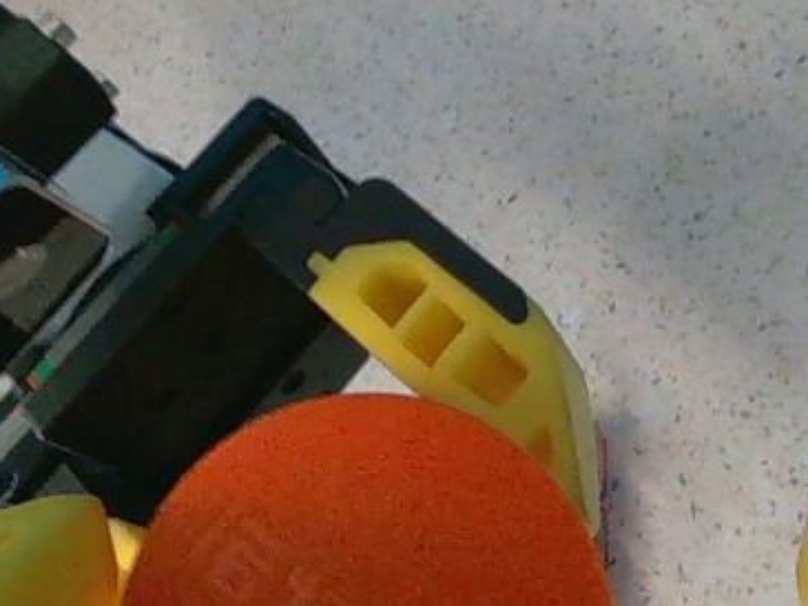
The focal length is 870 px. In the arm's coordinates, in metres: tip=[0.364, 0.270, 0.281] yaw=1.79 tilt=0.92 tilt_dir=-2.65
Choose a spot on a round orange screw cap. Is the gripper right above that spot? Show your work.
Round orange screw cap: pixel (366, 567)
Spot straight below the gripper: (454, 538)
Gap right in the picture ≈ -0.005 m
Gap up in the picture ≈ -0.003 m
Picture right, in the arm's axes = (cos(yaw), sin(yaw)) = (cos(1.79), sin(1.79)) = (-0.217, 0.976)
Picture up, in the arm's axes = (-sin(yaw), cos(yaw)) = (-0.976, -0.217)
Move = gap right · picture right + gap up · picture up = -0.005 · (-0.217, 0.976) + (-0.003) · (-0.976, -0.217) = (0.004, -0.004) m
Goal = tip + move = (0.364, 0.270) + (0.004, -0.004) = (0.368, 0.266) m
Length of the move = √(0.004² + (-0.004)²) = 0.006 m
Lined up (within 0.02 m)? 0.006 < 0.02, so yes
